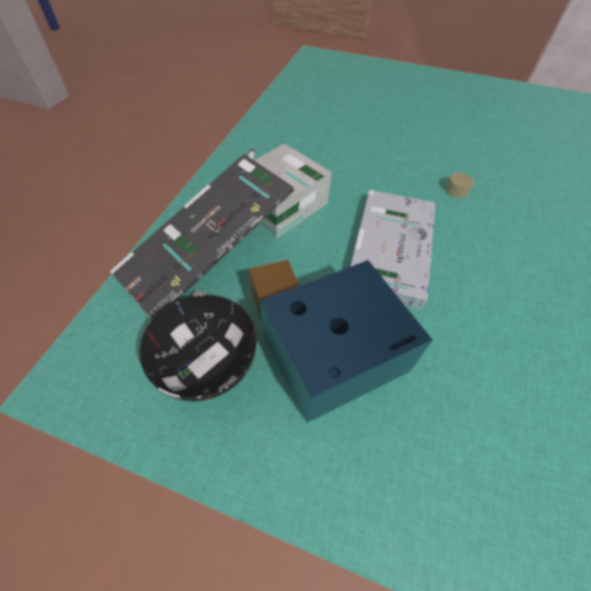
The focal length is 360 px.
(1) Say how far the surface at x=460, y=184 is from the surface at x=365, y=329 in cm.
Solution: roughly 34 centimetres
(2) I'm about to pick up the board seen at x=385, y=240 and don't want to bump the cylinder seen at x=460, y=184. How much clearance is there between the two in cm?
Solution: roughly 5 centimetres
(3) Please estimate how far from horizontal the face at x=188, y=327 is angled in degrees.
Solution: roughly 52°
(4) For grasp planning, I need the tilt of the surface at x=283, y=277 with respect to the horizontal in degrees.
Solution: roughly 0°
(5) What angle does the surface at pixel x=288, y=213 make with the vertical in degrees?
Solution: roughly 0°
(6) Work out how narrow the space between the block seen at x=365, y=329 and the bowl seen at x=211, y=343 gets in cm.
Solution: roughly 1 centimetre
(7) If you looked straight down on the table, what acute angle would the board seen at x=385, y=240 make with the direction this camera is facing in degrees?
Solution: roughly 13°
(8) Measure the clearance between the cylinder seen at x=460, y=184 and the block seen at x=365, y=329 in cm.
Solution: roughly 25 centimetres
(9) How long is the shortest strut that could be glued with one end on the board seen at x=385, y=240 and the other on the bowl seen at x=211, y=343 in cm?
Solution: roughly 13 centimetres
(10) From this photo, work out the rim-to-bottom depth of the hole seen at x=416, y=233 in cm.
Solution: roughly 1 centimetre
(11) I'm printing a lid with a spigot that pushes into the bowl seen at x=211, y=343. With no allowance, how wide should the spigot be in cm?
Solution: roughly 11 centimetres
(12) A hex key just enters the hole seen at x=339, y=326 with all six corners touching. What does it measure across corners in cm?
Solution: roughly 2 centimetres
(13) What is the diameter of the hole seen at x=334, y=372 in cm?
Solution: roughly 1 centimetre
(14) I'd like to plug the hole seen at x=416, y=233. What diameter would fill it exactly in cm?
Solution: roughly 3 centimetres
